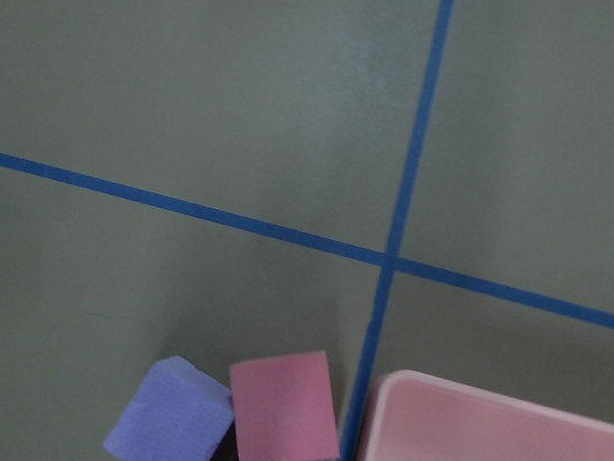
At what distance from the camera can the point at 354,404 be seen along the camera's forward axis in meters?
0.371

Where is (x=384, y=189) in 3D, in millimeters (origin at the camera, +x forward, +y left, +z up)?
(398, -59, 31)

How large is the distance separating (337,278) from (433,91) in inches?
6.48

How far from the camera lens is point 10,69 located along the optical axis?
0.418 metres

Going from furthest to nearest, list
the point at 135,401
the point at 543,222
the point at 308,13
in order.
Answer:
the point at 308,13
the point at 543,222
the point at 135,401

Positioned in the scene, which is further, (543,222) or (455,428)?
(543,222)

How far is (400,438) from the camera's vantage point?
364 mm

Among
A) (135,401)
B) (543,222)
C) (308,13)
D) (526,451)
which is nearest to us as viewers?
(135,401)

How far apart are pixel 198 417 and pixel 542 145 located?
31.6cm

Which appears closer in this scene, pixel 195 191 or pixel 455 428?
pixel 455 428

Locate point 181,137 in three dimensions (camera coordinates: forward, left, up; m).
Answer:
(0.407, 0.098, 0.072)

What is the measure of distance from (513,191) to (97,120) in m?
0.326

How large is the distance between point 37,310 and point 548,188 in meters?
0.394

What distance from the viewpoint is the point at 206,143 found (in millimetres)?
406

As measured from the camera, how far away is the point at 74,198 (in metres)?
0.399

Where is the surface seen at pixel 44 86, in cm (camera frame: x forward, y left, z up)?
(41.5, 21.0, 11.5)

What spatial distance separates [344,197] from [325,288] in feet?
0.230

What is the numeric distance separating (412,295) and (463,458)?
0.384 ft

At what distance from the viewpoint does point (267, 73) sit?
0.415 metres

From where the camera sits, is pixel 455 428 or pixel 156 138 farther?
pixel 156 138

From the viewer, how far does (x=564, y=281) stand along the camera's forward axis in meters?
0.385

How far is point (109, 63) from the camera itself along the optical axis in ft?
1.371

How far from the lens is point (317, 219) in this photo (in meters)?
0.395
